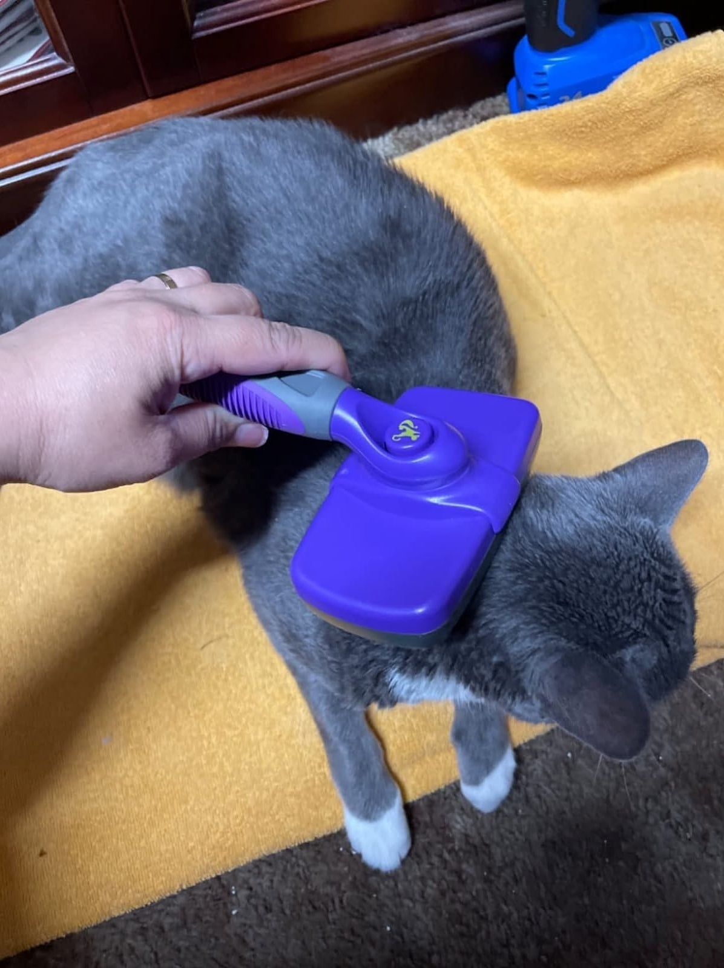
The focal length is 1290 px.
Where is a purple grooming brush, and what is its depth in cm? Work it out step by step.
Position in the image: (396, 495)
Edge pixels: (297, 376), (474, 590)
Size in the image = √((474 - 297)² + (590 - 376)²) = 278 px
True size ≈ 11.1 cm
Depth = focal length · true size / size in the image = 1290 · 11.1 / 278 = 51.5 cm
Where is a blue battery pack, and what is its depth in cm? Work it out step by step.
Position in the image: (586, 58)
Edge pixels: (507, 91), (678, 22)
Size in the image = √((678 - 507)² + (91 - 22)²) = 184 px
True size ≈ 11.9 cm
Depth = focal length · true size / size in the image = 1290 · 11.9 / 184 = 83.4 cm
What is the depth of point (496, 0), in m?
0.86
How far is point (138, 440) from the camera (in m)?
0.51
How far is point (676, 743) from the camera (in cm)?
68.8
